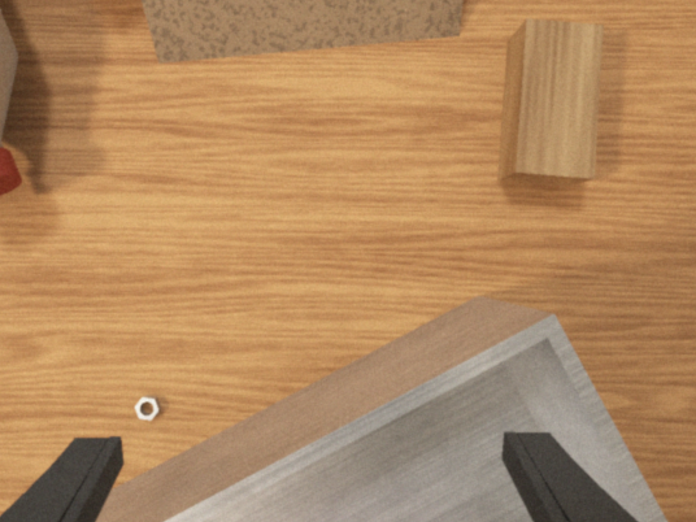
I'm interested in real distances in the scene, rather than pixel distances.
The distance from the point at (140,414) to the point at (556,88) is 23.8 centimeters.
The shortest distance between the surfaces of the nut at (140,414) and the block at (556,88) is 19.2 centimeters.
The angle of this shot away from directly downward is 2°.
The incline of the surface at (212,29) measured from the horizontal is 44°.
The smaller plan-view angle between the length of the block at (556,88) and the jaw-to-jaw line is 85°.
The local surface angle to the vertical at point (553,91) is 90°.
